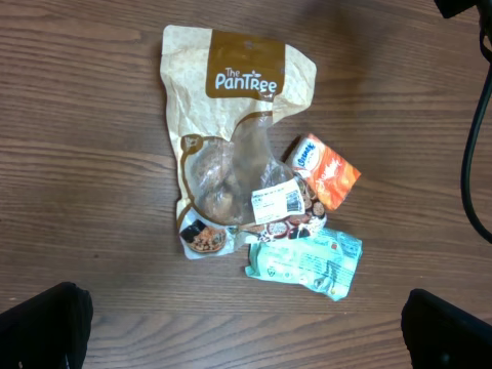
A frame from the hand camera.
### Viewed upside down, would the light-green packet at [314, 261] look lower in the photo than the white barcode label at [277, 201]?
no

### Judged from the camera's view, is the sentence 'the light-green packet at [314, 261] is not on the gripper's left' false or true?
true

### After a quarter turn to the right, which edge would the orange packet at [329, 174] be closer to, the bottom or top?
bottom

